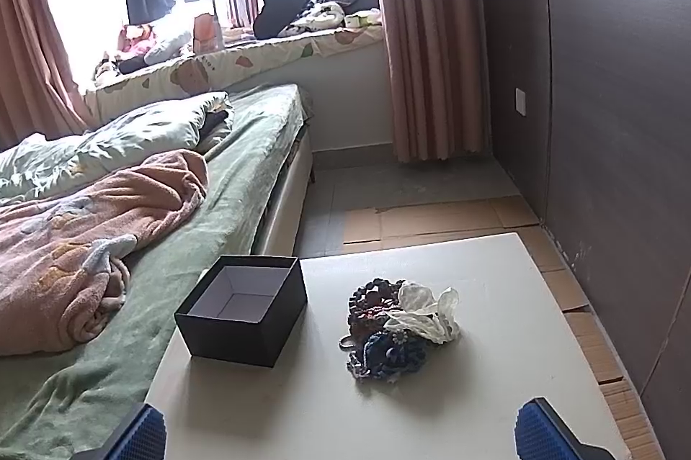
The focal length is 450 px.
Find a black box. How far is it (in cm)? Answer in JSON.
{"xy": [245, 330], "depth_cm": 42.7}
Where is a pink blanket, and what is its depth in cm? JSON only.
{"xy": [29, 278], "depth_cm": 53.5}
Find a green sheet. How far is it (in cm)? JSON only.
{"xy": [5, 411], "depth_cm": 43.1}
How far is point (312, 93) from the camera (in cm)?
190.0
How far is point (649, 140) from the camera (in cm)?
68.5
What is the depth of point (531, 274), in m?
0.499
